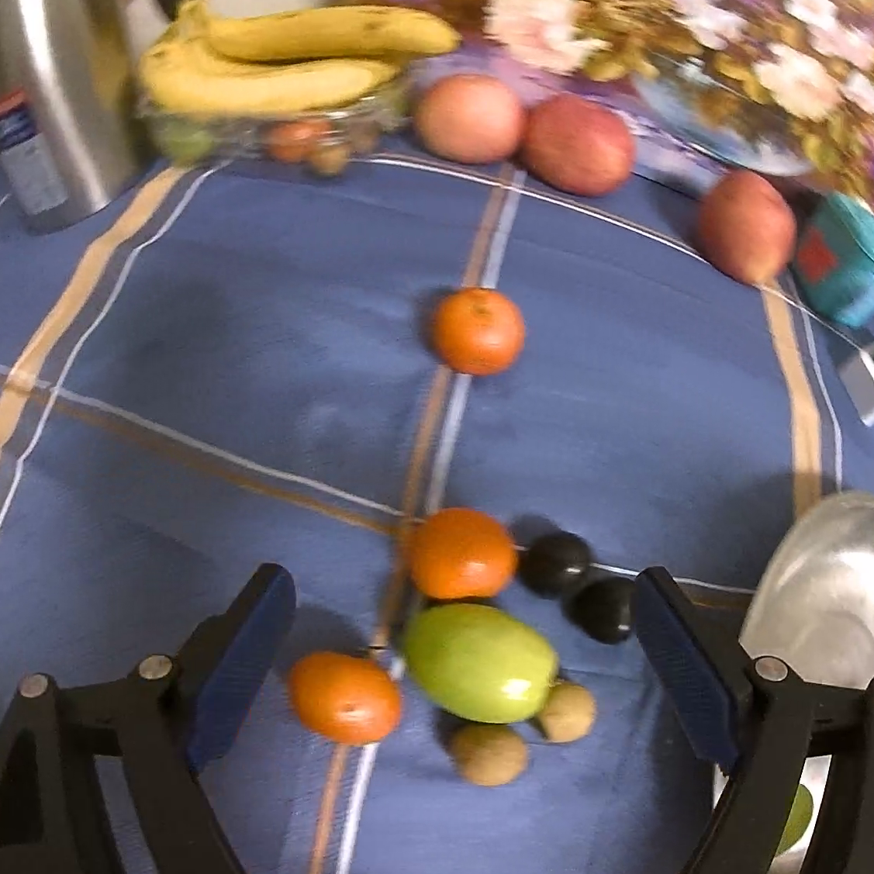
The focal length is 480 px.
Should a centred tool travel towards or away from the right side of the frame to grab the steel bowl located at (848,602)?
A. towards B. away from
Answer:
A
If the hand sits mid-frame, which side of it, left or right, has more room to spare because of the steel bowl located at (848,602)?
A. right B. left
Answer:
B
